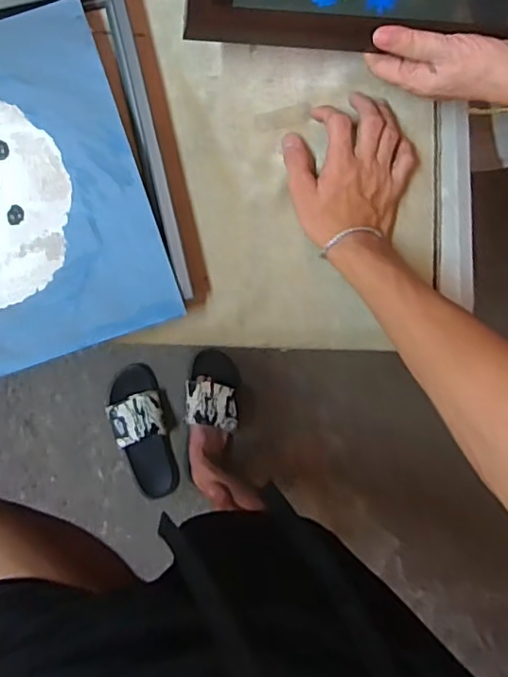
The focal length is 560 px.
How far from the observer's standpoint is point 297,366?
135.2 centimetres

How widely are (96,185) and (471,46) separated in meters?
0.317

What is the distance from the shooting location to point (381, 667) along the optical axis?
565mm

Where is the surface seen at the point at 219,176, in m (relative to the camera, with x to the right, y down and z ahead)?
(-0.032, -0.152, 0.500)

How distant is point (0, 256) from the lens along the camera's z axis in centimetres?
45.6

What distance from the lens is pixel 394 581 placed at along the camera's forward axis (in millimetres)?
1456

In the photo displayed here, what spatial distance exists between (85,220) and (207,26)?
0.195m

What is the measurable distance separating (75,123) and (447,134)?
35.0 cm

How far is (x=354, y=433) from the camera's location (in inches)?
54.28

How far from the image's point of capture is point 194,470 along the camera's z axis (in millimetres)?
1248

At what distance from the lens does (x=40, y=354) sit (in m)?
0.470

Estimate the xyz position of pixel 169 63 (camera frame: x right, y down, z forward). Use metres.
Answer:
(-0.078, -0.260, 0.476)

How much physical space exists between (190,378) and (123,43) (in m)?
0.890

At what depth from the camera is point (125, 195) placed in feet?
1.525

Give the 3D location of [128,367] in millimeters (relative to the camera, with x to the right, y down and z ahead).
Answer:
(-286, 51, 1262)

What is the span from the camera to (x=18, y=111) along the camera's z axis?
17.20 inches

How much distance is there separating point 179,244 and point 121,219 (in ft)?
0.182

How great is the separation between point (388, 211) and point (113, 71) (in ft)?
0.933
